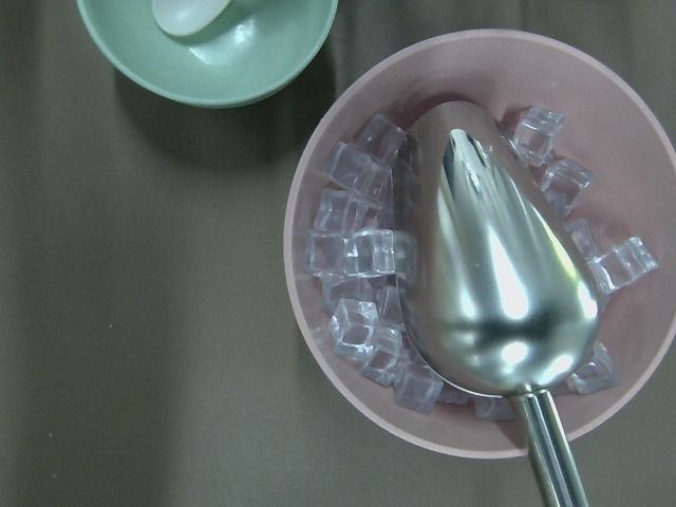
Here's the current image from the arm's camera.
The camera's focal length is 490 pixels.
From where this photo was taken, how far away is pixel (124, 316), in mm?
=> 304
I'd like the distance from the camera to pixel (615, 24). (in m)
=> 0.34
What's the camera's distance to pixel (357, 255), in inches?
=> 10
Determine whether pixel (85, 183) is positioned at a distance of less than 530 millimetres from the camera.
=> yes
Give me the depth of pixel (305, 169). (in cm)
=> 22
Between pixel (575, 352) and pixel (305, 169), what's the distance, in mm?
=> 148
